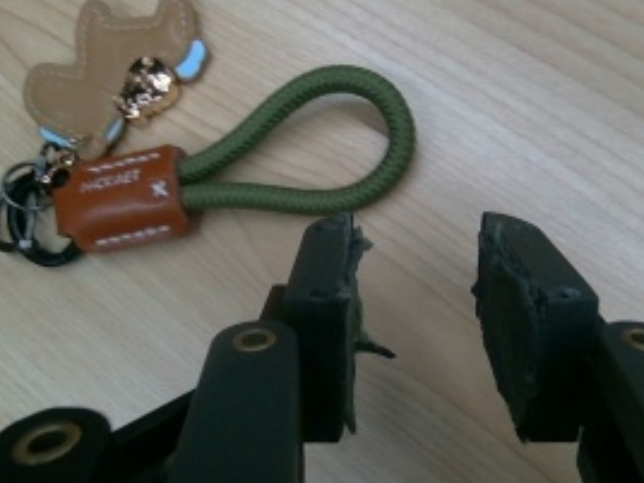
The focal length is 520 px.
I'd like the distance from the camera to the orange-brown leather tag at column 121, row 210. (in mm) Depth: 137 millimetres.
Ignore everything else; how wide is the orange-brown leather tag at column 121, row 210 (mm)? It measures about 24 millimetres.
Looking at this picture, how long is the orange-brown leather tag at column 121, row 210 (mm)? Around 35 millimetres long.
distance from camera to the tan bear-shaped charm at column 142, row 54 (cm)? Approximately 15.1 centimetres.
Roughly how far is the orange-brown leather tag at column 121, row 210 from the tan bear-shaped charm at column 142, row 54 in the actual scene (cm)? About 4.8 centimetres.
